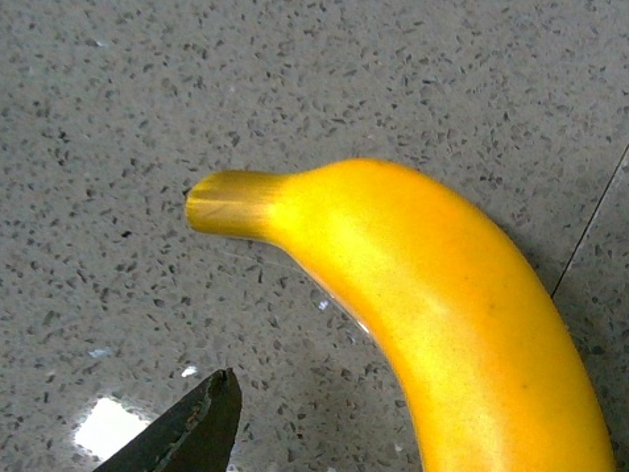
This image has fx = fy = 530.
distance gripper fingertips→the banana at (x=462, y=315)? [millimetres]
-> 13 millimetres
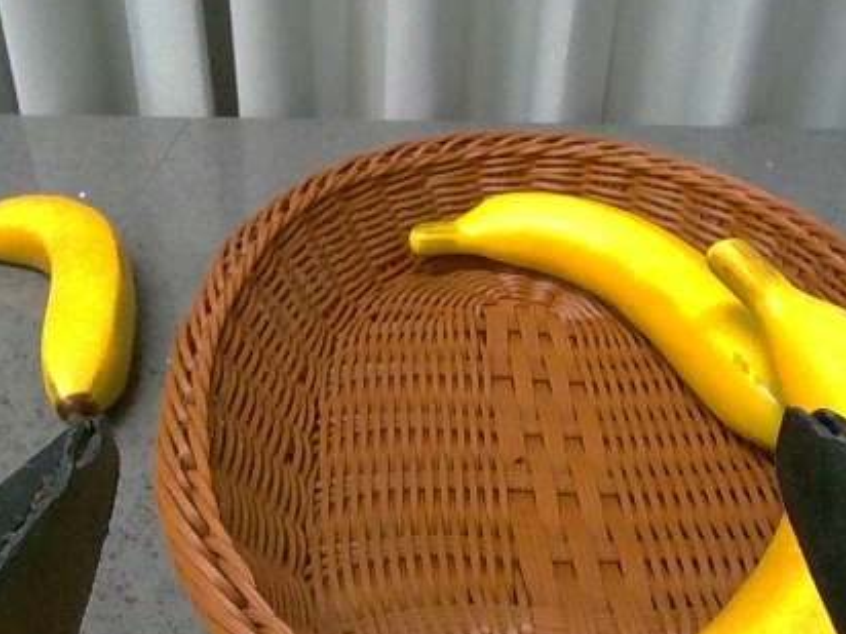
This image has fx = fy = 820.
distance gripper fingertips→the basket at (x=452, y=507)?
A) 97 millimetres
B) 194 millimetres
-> B
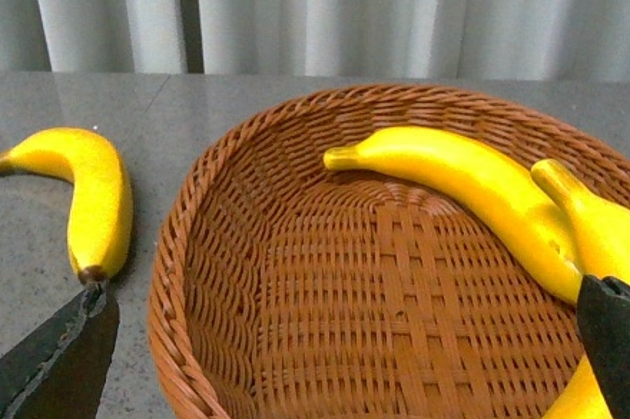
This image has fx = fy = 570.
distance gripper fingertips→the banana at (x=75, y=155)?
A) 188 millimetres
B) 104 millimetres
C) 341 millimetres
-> C
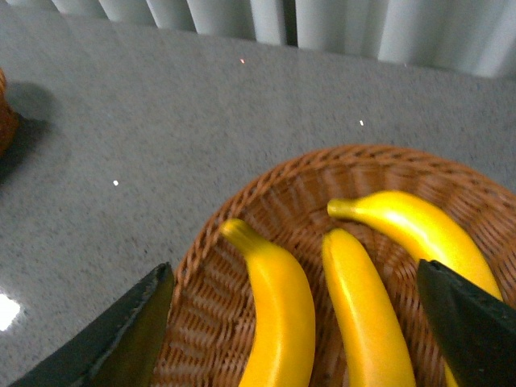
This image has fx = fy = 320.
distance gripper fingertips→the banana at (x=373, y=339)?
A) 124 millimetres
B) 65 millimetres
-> A
